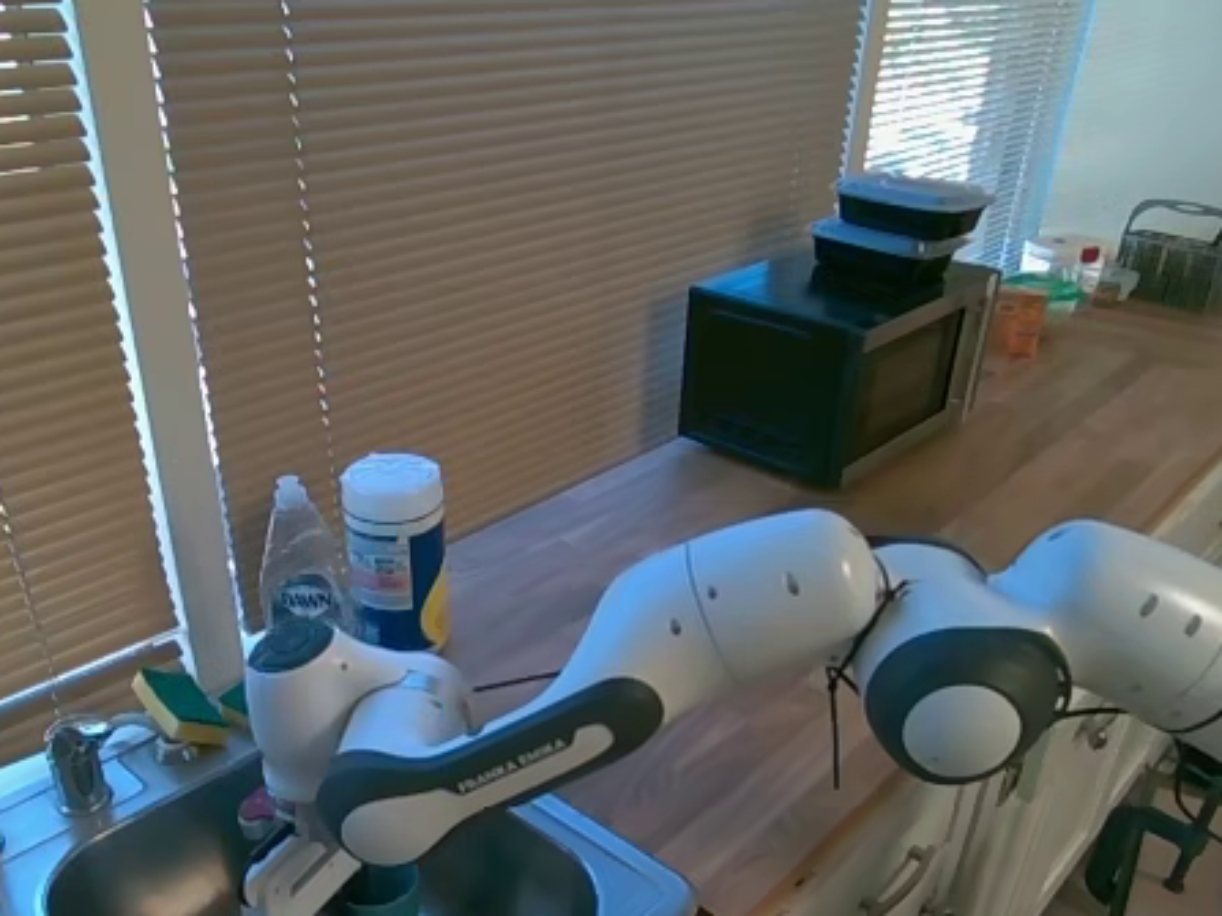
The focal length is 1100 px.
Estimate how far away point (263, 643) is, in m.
0.856
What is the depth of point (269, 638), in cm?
86.1
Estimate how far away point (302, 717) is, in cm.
83.9
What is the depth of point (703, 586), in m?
0.734
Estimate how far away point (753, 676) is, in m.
0.748
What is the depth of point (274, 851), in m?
0.902
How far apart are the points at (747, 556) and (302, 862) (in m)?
0.448
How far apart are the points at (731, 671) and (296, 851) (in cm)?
39.0
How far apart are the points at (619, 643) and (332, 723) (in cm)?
24.5
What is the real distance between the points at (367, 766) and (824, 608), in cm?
32.5
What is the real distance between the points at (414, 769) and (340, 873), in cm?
25.1
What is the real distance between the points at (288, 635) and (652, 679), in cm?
29.0
